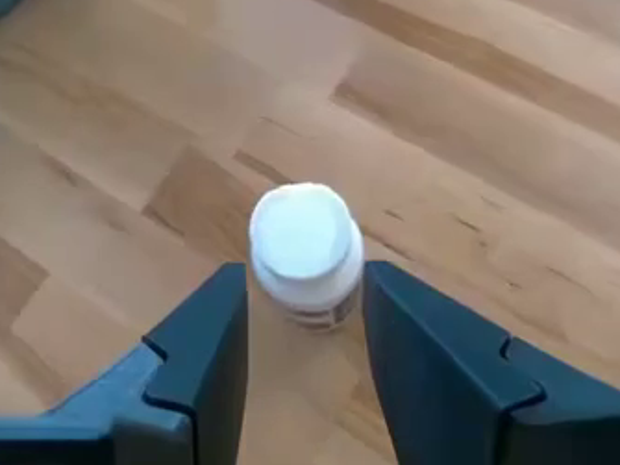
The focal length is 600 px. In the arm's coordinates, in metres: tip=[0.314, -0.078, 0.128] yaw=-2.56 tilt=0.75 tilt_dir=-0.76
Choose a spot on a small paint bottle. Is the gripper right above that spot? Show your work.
Small paint bottle: pixel (304, 258)
Where the gripper would land: (358, 351)
Error right in the image: about -0.008 m
Error up in the image: about 0.015 m
Image right, in the arm's axes = (cos(yaw), sin(yaw)) = (cos(-2.56), sin(-2.56)) = (-0.836, -0.549)
Image up, in the arm's axes = (-sin(yaw), cos(yaw)) = (0.549, -0.836)
Move = error right * image right + error up * image up = -0.008 * (-0.836, -0.549) + 0.015 * (0.549, -0.836) = (0.015, -0.008) m
New position = tip + move = (0.314, -0.078) + (0.015, -0.008) = (0.329, -0.086) m
Length of the move = sqrt(0.015^2 + (-0.008)^2) = 0.017 m
Lined up (within 0.02 m)? 0.017 < 0.02, so yes
